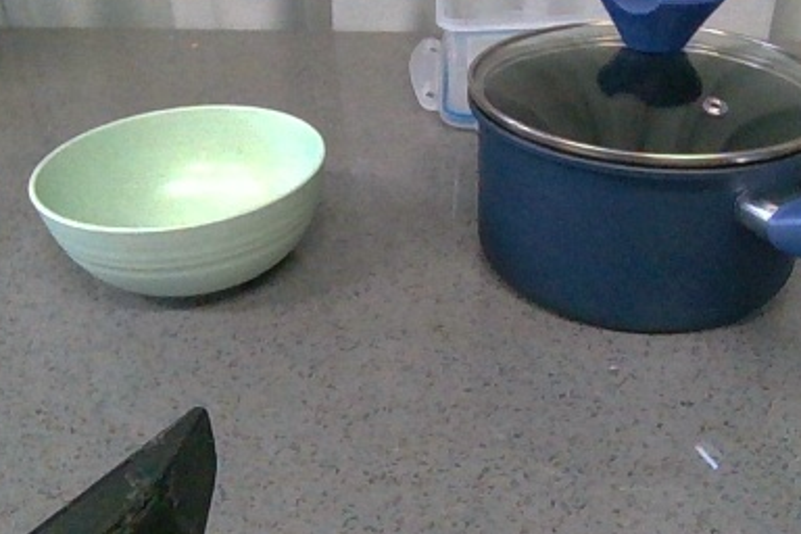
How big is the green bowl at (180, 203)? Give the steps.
True size ≈ 12.2 cm
Edge pixels: (32, 201), (318, 201)
Apparent size = 318 − 32 = 286 px
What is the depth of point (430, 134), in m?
0.558
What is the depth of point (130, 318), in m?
0.378
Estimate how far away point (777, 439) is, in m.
0.311
